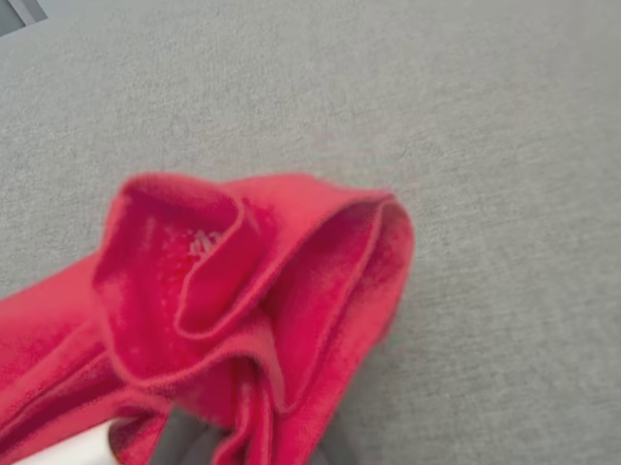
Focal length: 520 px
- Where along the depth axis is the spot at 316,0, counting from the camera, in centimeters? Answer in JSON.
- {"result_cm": 24.0}
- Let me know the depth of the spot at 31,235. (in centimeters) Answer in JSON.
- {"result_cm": 17.6}
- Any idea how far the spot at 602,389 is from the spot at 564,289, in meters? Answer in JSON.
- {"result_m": 0.025}
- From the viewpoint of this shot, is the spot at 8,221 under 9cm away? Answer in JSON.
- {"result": false}
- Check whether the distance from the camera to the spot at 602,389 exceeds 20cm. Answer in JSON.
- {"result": false}
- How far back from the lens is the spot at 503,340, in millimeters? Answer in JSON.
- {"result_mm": 122}
